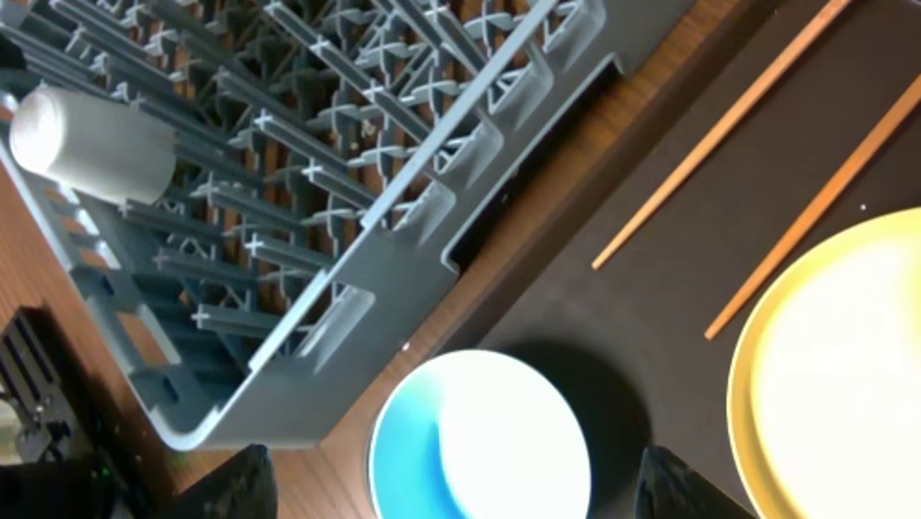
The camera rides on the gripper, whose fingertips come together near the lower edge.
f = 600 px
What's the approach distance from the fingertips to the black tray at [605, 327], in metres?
Approx. 0.22 m

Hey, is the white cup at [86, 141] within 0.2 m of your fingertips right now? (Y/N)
N

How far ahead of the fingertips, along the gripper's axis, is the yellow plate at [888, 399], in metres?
Approx. 0.15 m

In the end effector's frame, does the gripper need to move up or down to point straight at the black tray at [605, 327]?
Down

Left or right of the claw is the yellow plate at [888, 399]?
Right

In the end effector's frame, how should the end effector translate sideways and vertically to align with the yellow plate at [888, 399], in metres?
Right 0.20 m; down 0.09 m

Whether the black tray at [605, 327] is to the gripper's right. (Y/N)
Y

